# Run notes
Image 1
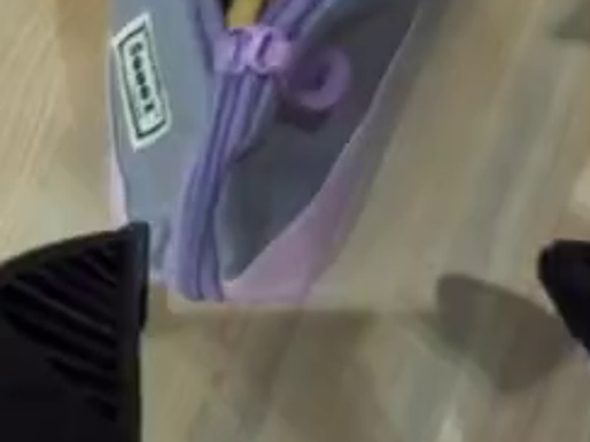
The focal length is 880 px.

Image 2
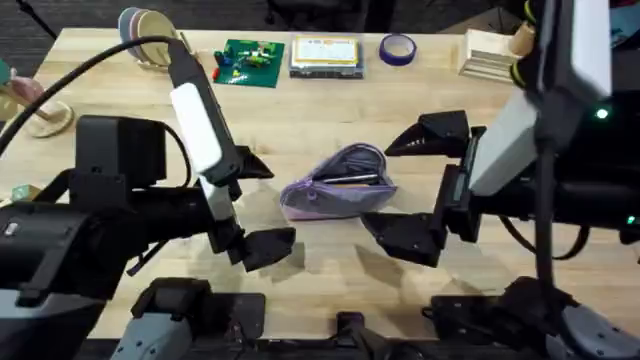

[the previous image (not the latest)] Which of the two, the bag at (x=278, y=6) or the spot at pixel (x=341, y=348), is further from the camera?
the spot at pixel (x=341, y=348)
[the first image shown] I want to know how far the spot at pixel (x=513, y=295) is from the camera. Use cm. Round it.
about 33 cm
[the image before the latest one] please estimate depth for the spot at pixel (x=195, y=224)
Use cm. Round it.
about 26 cm
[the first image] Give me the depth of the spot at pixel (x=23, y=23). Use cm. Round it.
about 33 cm
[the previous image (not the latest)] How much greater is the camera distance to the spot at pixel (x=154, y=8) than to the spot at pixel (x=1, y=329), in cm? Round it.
about 11 cm
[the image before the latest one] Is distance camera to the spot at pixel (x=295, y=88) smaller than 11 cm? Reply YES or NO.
NO
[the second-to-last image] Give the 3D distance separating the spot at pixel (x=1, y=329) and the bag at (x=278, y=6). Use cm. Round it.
about 12 cm
